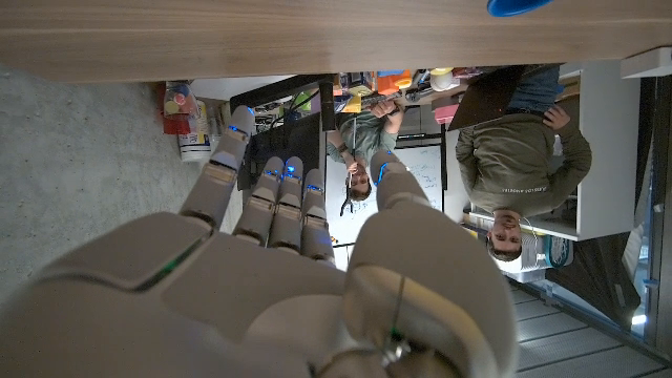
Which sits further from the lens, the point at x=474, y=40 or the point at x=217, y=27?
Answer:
the point at x=474, y=40
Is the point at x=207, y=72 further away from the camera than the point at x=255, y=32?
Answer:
yes
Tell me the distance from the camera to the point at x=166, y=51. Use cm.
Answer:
37.2cm
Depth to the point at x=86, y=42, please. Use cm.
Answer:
32.3cm
